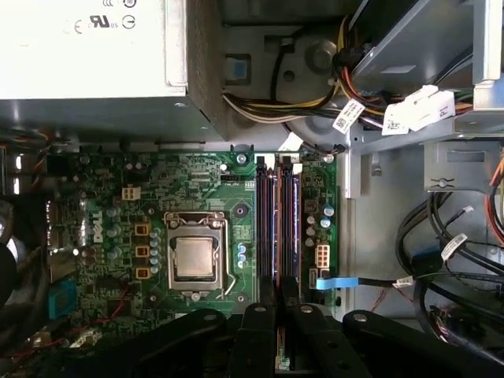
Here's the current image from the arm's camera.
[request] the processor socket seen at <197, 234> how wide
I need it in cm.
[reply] 4.8 cm.
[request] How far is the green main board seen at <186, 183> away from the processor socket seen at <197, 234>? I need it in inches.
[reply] 1.7 in.
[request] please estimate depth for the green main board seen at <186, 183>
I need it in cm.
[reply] 26.1 cm.
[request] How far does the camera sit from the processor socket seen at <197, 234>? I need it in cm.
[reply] 25.9 cm.
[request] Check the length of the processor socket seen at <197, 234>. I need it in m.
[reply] 0.067 m.
